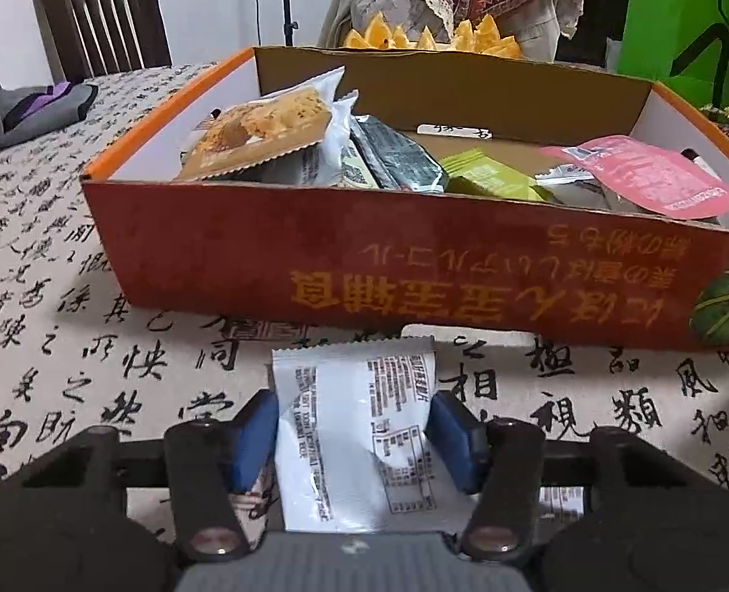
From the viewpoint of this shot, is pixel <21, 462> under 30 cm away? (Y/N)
Y
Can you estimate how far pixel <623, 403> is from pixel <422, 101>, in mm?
about 267 mm
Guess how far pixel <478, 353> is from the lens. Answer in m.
about 0.193 m
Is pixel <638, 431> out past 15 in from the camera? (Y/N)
N
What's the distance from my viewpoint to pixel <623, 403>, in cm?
about 17.1 cm
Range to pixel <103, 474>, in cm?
about 7.5 cm
